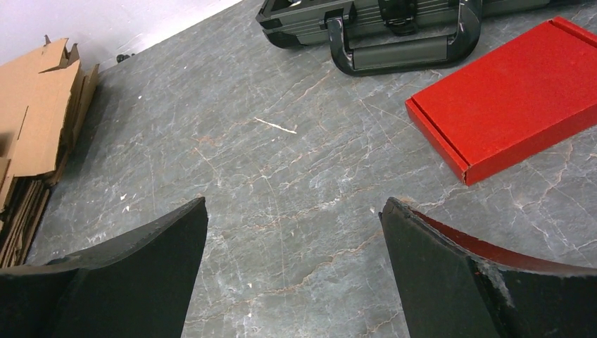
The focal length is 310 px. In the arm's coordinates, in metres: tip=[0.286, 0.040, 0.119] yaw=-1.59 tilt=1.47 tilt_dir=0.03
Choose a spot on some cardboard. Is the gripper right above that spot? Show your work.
Cardboard: at (514, 102)
Where the gripper would land: (354, 262)
Offset right in the image ≈ 0.135 m
Offset up in the image ≈ 0.092 m
Image right, in the arm's axes = (cos(yaw), sin(yaw)) = (cos(-1.59), sin(-1.59)) = (-0.019, -1.000)
Image up, in the arm's axes = (-sin(yaw), cos(yaw)) = (1.000, -0.019)
Move = offset right × image right + offset up × image up = 0.135 × (-0.019, -1.000) + 0.092 × (1.000, -0.019) = (0.089, -0.137) m
Goal = tip + move = (0.286, 0.040) + (0.089, -0.137) = (0.375, -0.097) m
Length of the move = √(0.089² + (-0.137)²) = 0.163 m
Lined up (within 0.02 m)? 0.163 ≥ 0.02, so no
